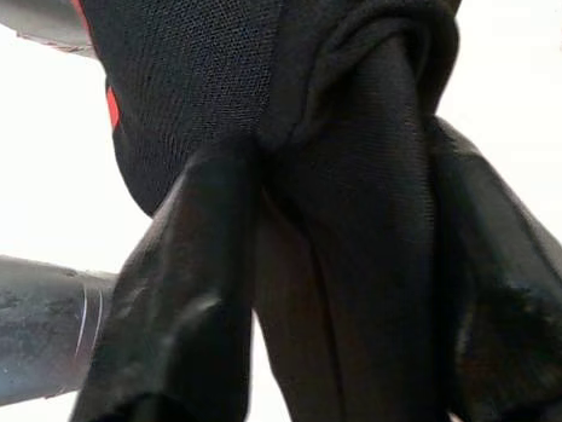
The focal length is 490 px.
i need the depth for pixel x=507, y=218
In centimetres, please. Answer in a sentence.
It's 6.1 centimetres away.

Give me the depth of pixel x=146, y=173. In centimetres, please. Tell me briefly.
About 12.6 centimetres from the camera.

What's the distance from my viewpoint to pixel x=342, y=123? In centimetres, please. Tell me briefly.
7.4 centimetres.

